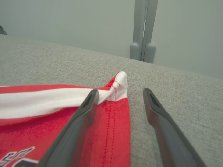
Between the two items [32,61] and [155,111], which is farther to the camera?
[32,61]

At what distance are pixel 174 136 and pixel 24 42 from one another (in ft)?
1.16

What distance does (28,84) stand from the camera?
0.537 ft

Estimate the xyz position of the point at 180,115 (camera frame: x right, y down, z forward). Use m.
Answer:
(0.074, 0.035, 0.120)

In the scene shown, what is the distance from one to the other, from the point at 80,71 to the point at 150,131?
0.13 m

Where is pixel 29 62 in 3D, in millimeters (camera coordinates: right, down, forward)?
(-145, -37, 207)

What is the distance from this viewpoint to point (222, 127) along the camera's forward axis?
0.356 feet

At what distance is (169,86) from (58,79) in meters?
0.16

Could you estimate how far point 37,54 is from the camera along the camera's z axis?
0.23m

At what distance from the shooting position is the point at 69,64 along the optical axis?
0.657 ft

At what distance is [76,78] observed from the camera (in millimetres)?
169

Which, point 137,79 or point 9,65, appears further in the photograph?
point 9,65

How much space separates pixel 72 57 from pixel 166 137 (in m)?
0.20

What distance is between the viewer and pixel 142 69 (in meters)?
0.18

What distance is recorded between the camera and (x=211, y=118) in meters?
0.12

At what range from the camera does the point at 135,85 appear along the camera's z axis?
0.15 m

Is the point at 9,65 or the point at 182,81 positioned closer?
the point at 182,81
